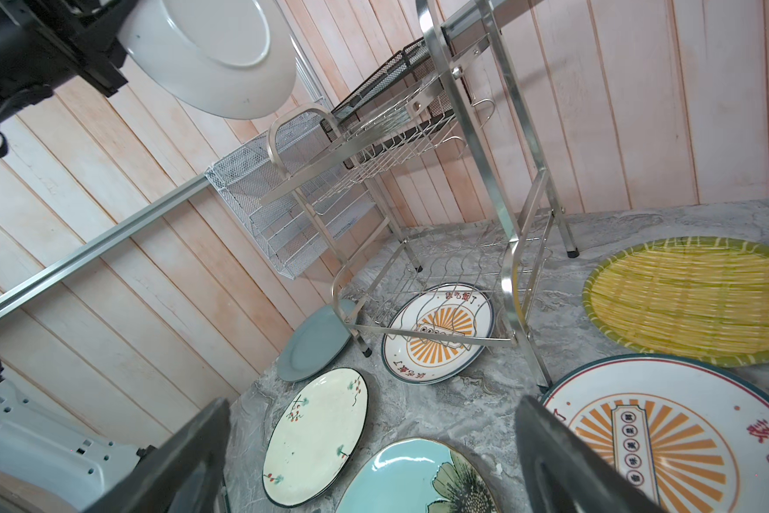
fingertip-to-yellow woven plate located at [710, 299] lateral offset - Right by 35.9 cm
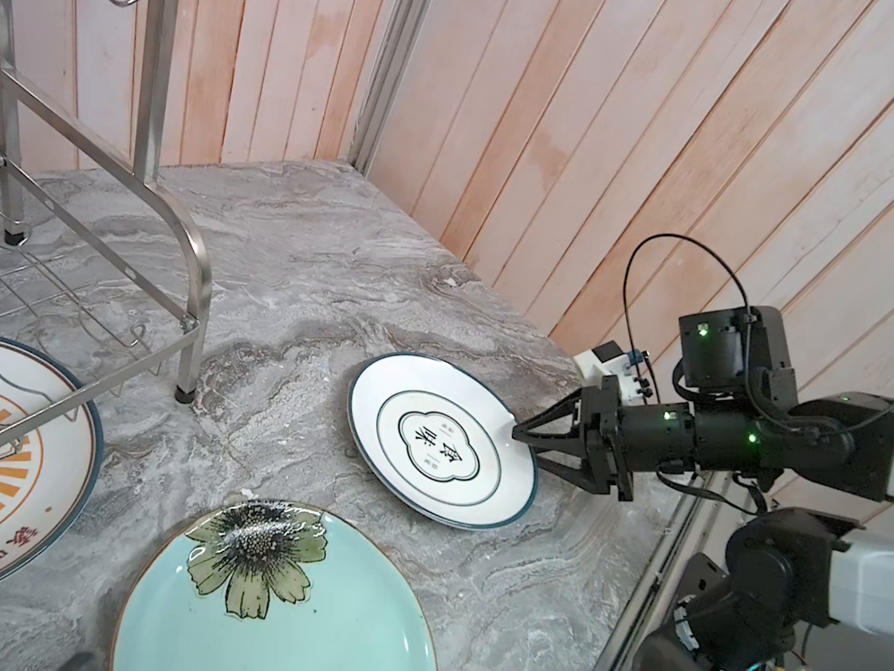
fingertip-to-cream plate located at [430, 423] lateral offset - Right by 5.8 cm
